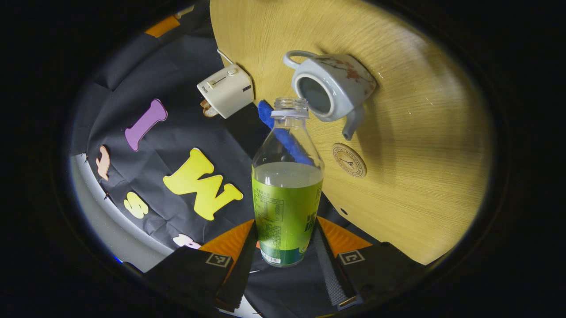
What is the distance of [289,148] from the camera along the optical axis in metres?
0.099

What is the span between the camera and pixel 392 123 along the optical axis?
119 mm

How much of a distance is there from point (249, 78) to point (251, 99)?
0.384 ft

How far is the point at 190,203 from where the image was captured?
1.910 feet

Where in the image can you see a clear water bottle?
(287, 194)

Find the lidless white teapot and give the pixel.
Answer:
[336, 86]

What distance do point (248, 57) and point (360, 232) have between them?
1.080m

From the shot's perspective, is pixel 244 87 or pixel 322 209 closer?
pixel 244 87

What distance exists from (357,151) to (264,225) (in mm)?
204

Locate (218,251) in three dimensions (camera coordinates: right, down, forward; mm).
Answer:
(-45, 70, 72)

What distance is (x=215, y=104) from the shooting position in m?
0.351

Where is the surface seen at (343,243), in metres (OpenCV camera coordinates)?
(0.044, 0.068, 0.081)

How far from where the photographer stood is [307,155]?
0.101 metres

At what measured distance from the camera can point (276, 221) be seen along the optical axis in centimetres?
9.9

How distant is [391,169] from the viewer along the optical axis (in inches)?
6.62

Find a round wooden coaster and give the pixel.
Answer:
[349, 160]

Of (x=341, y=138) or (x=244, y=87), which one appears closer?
(x=341, y=138)

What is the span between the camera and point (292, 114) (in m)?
0.100

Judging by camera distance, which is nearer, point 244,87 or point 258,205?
point 258,205

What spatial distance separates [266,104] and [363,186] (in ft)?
1.266
